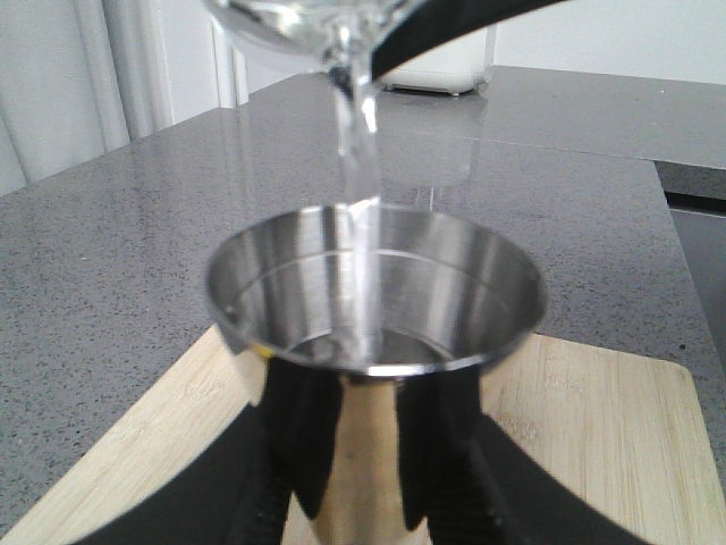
Prompt: Pixel (x=448, y=396) is how far from pixel (x=304, y=268)? Measure in cm. Number only.
Response: 4.1

Prompt: Which is the far one, pixel (x=415, y=512) or pixel (x=398, y=122)?
Response: pixel (x=398, y=122)

Prompt: What is the true 3D distance from pixel (x=258, y=433) to pixel (x=377, y=220)? Measure in cm. Number only.
Response: 3.9

Prompt: Give the 3D distance separating pixel (x=391, y=445) and pixel (x=398, y=122). Measure in cm. Number only.
Response: 80.5

Prompt: Determine whether pixel (x=377, y=220) is located at a distance greater than 4.5 cm from the camera. Answer yes or no.
Response: yes

Prompt: Compute the depth of pixel (x=391, y=445) in camera coordinates. Measure in cm. Number only.
Response: 6.5

Prompt: Which is farther from the spot the photo was taken from, pixel (x=448, y=396) or pixel (x=304, y=268)?
Response: pixel (x=304, y=268)

Prompt: i need the depth for pixel (x=258, y=433)
Measure in cm. Number only.
Response: 8.5

